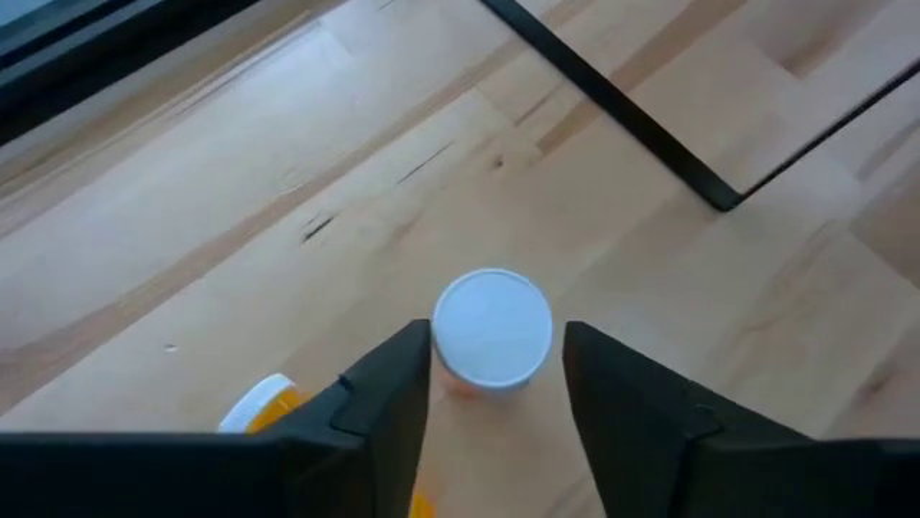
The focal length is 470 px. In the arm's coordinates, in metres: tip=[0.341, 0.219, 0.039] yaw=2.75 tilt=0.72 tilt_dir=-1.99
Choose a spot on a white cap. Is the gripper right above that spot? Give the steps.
White cap: at (447, 338)
Where the gripper would land: (506, 344)
Error right in the picture ≈ -0.014 m
Error up in the picture ≈ -0.001 m
Picture right, in the arm's axes = (cos(yaw), sin(yaw)) = (cos(2.75), sin(2.75)) = (-0.924, 0.382)
Picture up, in the arm's axes = (-sin(yaw), cos(yaw)) = (-0.382, -0.924)
Move = error right × picture right + error up × picture up = -0.014 × (-0.924, 0.382) + (-0.001) × (-0.382, -0.924) = (0.013, -0.004) m
New position = tip + move = (0.341, 0.219) + (0.013, -0.004) = (0.354, 0.215) m
Distance to move = √(0.013² + (-0.004)²) = 0.014 m
Lined up (within 0.02 m)? 0.014 < 0.02, so yes
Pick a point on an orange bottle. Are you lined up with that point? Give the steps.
Orange bottle: at (259, 403)
Where the gripper would land: (506, 344)
Error right in the picture ≈ -0.068 m
Error up in the picture ≈ -0.012 m
Picture right, in the arm's axes = (cos(yaw), sin(yaw)) = (cos(2.75), sin(2.75)) = (-0.924, 0.382)
Picture up, in the arm's axes = (-sin(yaw), cos(yaw)) = (-0.382, -0.924)
Move = error right × picture right + error up × picture up = -0.068 × (-0.924, 0.382) + (-0.012) × (-0.382, -0.924) = (0.067, -0.015) m
New position = tip + move = (0.341, 0.219) + (0.067, -0.015) = (0.408, 0.204) m
Distance to move = √(0.067² + (-0.015)²) = 0.069 m
Lined up (within 0.02 m)? 0.069 ≥ 0.02, so no
